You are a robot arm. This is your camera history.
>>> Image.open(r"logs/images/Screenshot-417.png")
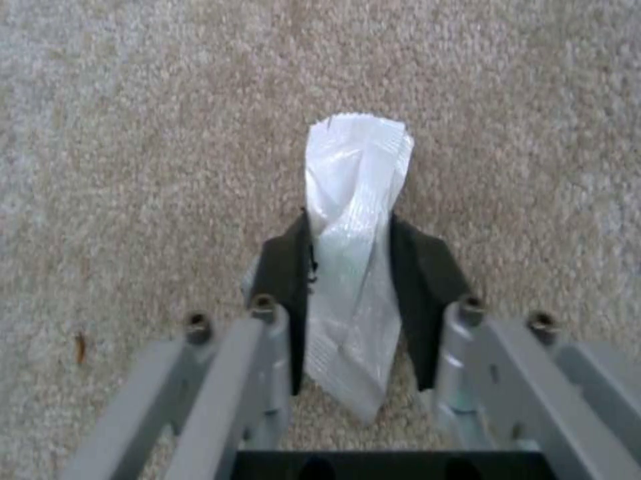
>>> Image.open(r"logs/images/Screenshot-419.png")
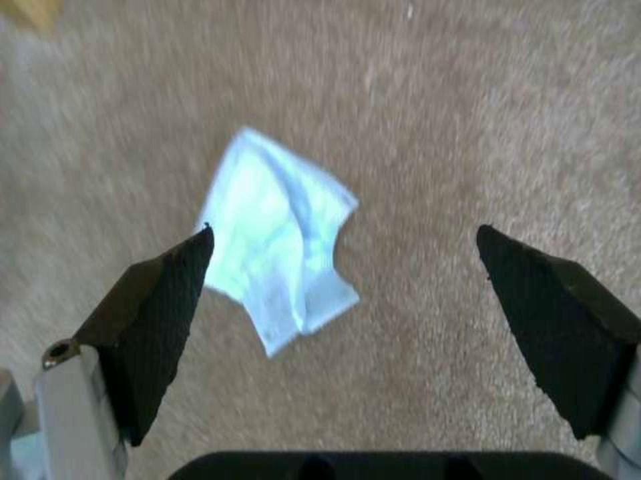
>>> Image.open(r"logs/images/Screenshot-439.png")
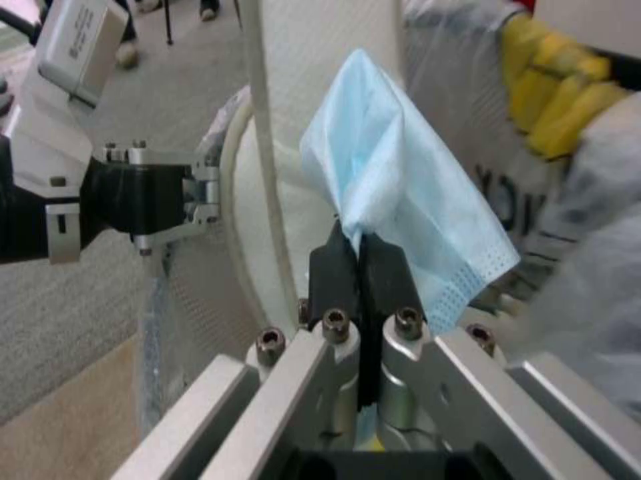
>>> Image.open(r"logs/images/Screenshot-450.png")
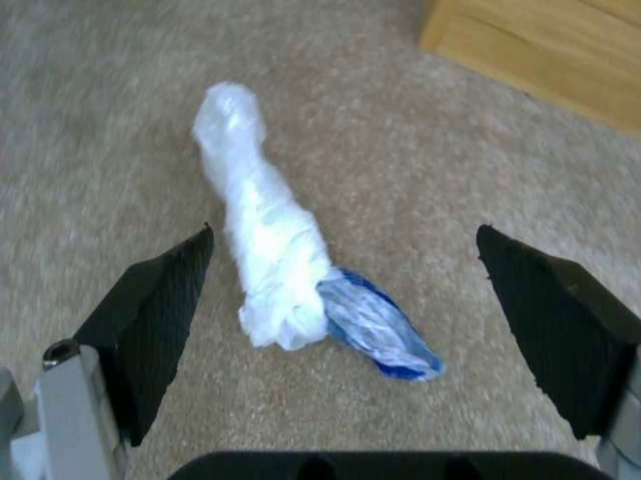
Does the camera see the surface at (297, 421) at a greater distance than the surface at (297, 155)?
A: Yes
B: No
B
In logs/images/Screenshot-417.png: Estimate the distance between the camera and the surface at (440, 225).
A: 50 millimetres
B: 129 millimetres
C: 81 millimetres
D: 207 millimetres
B
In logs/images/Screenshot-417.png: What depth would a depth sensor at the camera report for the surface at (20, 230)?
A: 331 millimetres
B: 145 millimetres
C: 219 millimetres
B
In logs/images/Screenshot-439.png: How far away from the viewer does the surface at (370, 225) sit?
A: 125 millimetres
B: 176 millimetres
A
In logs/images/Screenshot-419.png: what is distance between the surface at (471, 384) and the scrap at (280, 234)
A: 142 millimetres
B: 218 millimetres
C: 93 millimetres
A
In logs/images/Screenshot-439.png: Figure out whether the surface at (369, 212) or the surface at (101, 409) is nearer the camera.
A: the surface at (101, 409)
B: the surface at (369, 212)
B
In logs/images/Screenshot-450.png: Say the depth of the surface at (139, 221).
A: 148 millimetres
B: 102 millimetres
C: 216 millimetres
C
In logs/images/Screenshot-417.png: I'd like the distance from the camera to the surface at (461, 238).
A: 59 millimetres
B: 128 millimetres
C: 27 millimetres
B
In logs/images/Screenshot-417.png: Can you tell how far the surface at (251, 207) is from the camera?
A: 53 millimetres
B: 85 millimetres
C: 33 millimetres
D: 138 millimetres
D
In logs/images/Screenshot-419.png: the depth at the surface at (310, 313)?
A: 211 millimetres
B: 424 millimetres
A
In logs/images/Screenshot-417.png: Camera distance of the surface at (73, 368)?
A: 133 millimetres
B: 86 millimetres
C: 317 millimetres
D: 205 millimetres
A
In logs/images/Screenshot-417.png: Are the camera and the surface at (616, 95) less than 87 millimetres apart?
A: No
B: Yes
A
